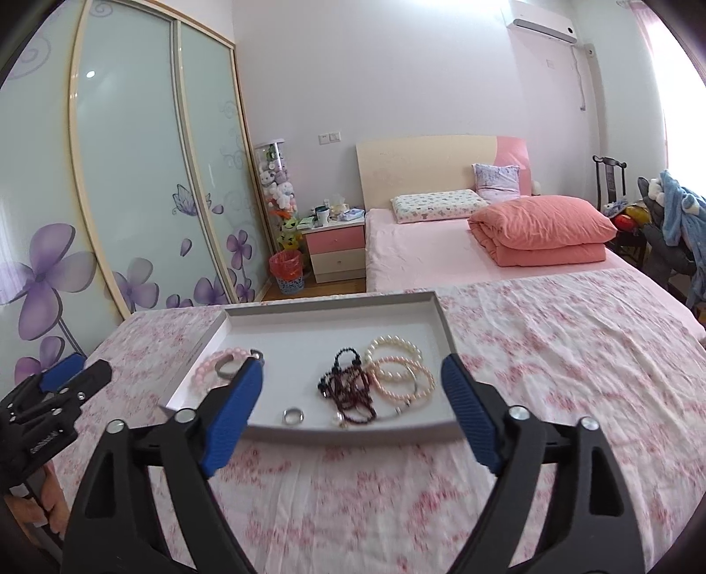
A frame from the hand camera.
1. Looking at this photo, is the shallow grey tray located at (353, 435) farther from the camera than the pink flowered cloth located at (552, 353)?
No
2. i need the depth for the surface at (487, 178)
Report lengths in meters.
About 1.815 m
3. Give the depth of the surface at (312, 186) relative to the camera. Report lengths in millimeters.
About 2149 mm
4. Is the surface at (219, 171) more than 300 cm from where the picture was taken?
No
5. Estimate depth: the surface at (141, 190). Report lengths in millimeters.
About 919 mm
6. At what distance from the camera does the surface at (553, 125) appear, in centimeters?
About 166.0 cm
